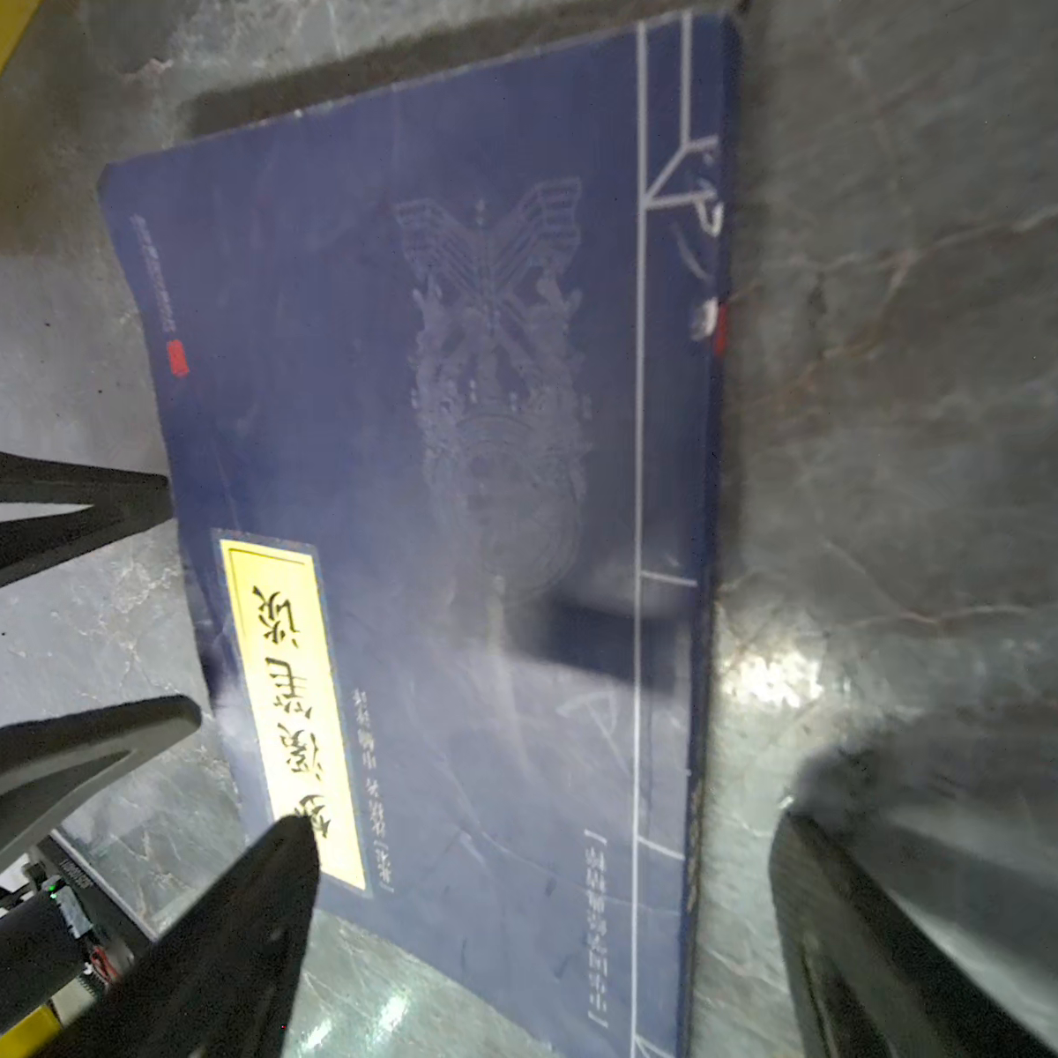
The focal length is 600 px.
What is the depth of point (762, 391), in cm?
8.4
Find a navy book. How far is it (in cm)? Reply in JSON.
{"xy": [429, 266], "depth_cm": 9.8}
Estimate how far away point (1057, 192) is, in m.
0.06
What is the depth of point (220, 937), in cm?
6.8
